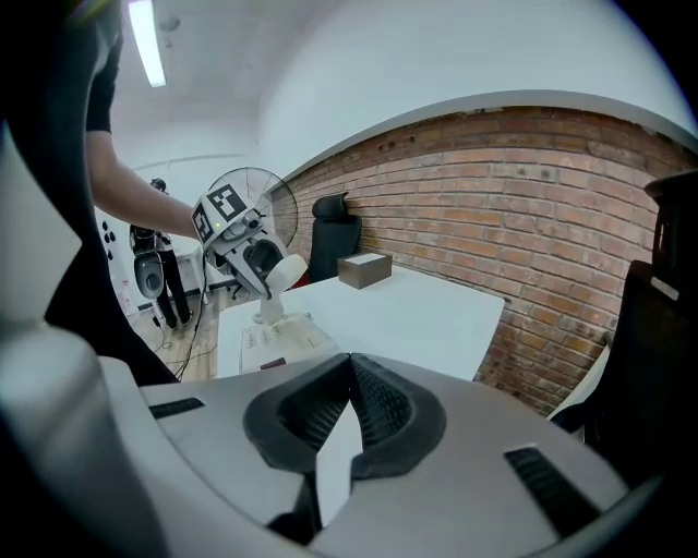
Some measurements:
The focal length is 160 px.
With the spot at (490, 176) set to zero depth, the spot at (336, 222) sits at 613 millimetres.
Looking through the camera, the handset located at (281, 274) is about 232 millimetres away.
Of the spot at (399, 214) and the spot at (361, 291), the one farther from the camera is the spot at (399, 214).
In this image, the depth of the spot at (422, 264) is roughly 769 millimetres.
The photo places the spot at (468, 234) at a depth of 570 millimetres.
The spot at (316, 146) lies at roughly 973 millimetres from the camera.
